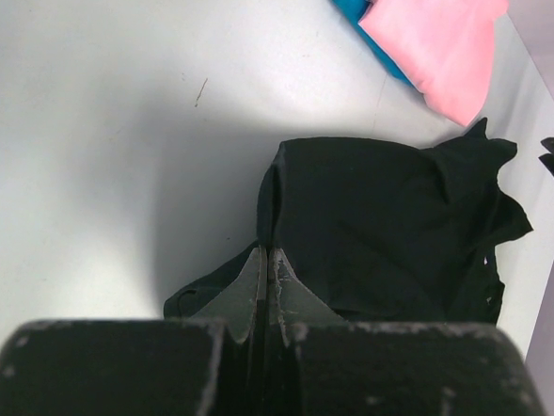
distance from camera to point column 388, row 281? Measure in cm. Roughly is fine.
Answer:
44 centimetres
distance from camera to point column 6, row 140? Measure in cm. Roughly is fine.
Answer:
22 centimetres
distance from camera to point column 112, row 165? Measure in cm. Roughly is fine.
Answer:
26 centimetres
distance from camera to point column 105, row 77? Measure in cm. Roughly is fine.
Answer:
25 centimetres
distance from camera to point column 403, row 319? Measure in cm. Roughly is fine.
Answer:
45 centimetres
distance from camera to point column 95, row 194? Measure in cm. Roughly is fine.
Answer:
25 centimetres
